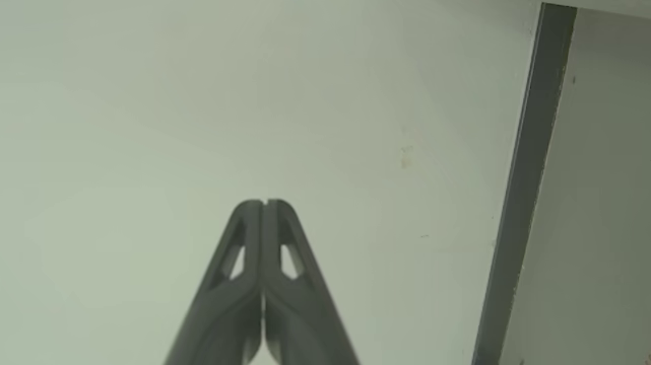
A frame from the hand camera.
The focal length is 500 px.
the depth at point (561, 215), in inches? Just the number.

28.4

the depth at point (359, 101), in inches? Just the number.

25.0

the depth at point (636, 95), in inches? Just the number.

23.0

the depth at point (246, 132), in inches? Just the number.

24.3

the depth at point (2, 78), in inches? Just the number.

20.4

